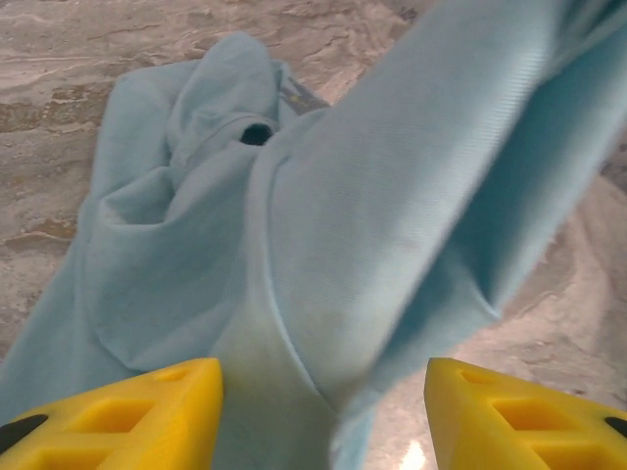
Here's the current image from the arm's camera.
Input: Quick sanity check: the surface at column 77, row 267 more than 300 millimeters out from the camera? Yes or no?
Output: No
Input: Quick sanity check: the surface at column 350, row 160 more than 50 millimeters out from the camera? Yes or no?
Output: Yes
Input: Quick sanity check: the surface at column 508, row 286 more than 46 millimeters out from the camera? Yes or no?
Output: Yes
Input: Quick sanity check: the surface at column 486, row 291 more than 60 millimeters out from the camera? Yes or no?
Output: Yes
